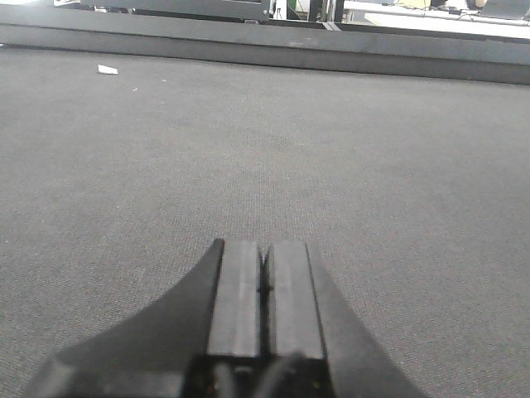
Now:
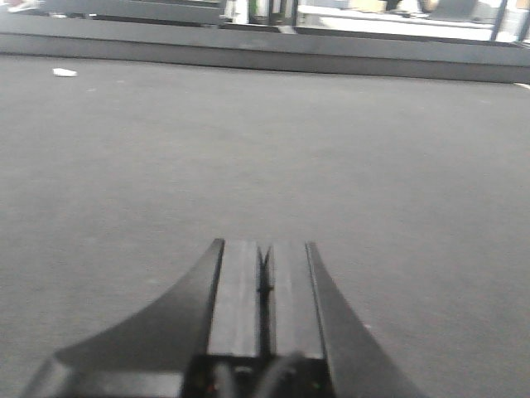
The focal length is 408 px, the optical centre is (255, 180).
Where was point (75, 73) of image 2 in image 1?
[119, 71]
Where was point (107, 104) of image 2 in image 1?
[152, 105]
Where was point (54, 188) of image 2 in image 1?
[97, 203]
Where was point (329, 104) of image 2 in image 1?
[389, 109]
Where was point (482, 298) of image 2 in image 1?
out of view
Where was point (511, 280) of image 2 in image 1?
out of view
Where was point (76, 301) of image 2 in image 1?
hidden
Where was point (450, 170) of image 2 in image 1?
out of view
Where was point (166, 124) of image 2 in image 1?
[214, 130]
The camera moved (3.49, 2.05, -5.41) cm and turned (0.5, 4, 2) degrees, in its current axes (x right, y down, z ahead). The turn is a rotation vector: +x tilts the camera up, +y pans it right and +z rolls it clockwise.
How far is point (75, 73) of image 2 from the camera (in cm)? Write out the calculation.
Same point in image 1: (119, 71)
Lens distortion: small
With the camera's turn undone = (119, 71) rotated by (-0.5, -4, -2) degrees = (83, 77)
Parallax in x = 83 - 75 = 8 px, too small to triangulate
Depth by eye ≈ 78.3 cm
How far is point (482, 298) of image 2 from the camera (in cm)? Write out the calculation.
Same point in image 1: out of view, so can't triangulate
Depth by eye ≈ 30.7 cm
